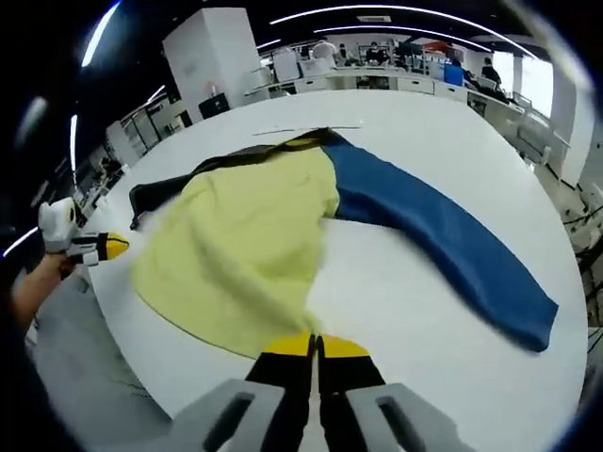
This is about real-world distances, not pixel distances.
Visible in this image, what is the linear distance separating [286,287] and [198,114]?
121.23 inches

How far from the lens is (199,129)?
2.829ft

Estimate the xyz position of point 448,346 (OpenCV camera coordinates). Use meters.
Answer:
(0.109, 0.084, 0.113)

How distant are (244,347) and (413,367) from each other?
13.3 centimetres

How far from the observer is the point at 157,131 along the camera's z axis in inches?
141.73

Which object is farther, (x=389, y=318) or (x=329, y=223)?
(x=329, y=223)

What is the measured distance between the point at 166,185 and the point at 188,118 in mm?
2955

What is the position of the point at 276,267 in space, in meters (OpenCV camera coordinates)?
(-0.031, 0.025, 0.177)

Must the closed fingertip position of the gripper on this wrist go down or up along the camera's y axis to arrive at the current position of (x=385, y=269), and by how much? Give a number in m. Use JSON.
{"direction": "up", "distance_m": 0.029}

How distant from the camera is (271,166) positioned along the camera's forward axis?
1.046ft

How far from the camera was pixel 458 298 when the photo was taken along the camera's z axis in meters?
0.135

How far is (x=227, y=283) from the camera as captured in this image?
0.554ft

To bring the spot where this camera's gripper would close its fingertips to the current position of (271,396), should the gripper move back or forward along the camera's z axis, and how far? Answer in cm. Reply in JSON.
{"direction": "back", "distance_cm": 7.7}

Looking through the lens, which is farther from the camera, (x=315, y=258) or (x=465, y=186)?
(x=465, y=186)

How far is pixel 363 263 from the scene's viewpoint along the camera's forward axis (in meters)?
0.178

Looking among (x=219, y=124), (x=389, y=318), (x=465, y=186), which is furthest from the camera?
(x=219, y=124)

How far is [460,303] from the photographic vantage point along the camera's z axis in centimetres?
13.1

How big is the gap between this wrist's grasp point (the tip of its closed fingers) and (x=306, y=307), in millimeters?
36

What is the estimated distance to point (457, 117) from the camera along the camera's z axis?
416mm

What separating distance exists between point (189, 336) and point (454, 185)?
0.376 meters

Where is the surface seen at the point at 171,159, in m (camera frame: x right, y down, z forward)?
(-0.544, -0.316, 0.589)

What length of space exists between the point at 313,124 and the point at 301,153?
0.179 metres

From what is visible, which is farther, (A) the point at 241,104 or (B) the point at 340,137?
(A) the point at 241,104

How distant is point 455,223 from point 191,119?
328.4 centimetres

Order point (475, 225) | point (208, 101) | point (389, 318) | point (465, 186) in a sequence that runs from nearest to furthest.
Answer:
1. point (389, 318)
2. point (475, 225)
3. point (465, 186)
4. point (208, 101)

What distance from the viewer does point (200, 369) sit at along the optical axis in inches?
5.26

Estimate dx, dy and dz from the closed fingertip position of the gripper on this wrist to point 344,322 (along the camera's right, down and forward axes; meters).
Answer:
(0.015, 0.010, 0.019)
